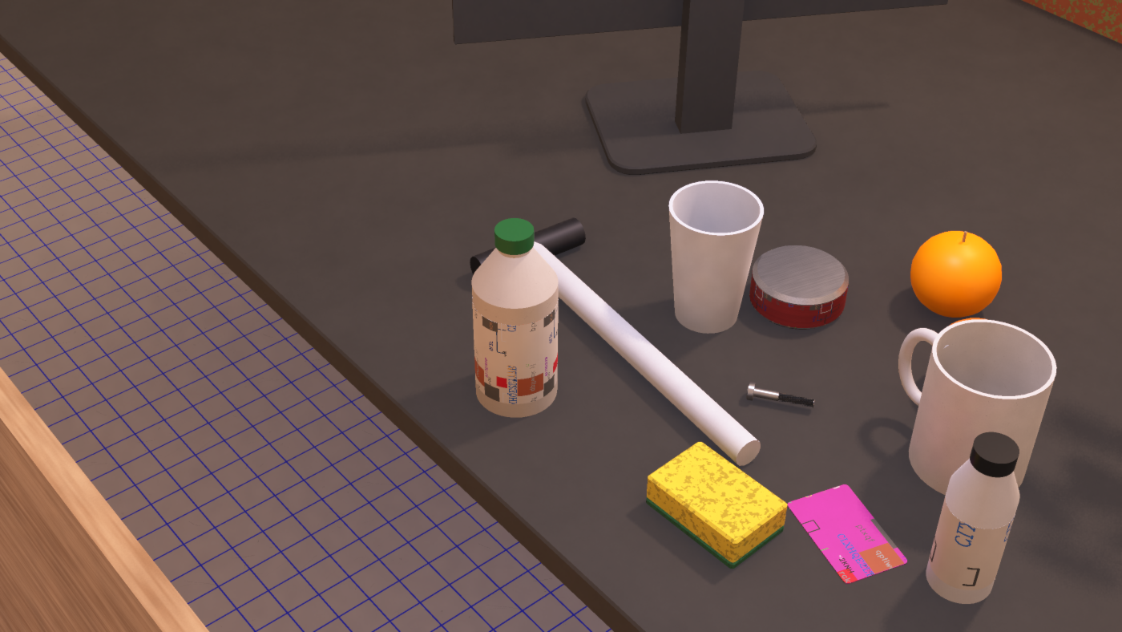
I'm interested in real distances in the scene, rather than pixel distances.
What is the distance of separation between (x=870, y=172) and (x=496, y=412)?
1.684ft

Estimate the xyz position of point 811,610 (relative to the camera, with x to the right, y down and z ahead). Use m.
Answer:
(0.178, 0.209, 1.006)

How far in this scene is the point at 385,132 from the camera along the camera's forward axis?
4.885 feet

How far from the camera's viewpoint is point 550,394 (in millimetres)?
1161

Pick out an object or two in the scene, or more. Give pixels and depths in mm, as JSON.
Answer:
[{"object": "mug", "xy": [967, 410], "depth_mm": 1037}, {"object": "bolt", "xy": [776, 395], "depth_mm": 1165}]

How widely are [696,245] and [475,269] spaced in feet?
0.732

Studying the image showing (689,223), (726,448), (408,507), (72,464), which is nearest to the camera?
(72,464)

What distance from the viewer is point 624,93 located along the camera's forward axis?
153.6 centimetres

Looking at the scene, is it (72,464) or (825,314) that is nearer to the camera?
(72,464)

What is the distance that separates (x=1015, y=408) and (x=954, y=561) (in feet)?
0.402

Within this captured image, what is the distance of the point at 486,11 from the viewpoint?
137.5cm

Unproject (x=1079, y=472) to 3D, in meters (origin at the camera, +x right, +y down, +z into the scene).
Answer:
(0.407, 0.123, 1.114)

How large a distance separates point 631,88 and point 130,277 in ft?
3.593

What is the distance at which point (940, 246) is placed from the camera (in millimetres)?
1229

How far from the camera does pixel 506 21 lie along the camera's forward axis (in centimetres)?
138.5

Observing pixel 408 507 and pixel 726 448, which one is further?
pixel 408 507

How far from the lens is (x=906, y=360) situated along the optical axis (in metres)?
1.132

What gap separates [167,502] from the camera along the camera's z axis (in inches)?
75.43
